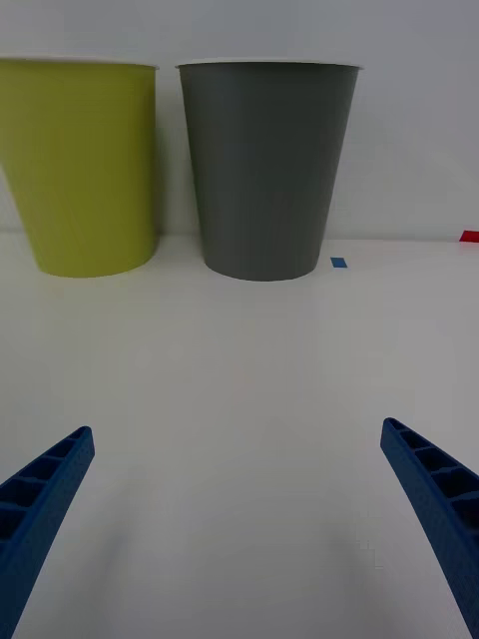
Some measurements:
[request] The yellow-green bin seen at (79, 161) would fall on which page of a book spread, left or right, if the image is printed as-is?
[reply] left
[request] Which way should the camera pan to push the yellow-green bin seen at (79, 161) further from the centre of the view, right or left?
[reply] right
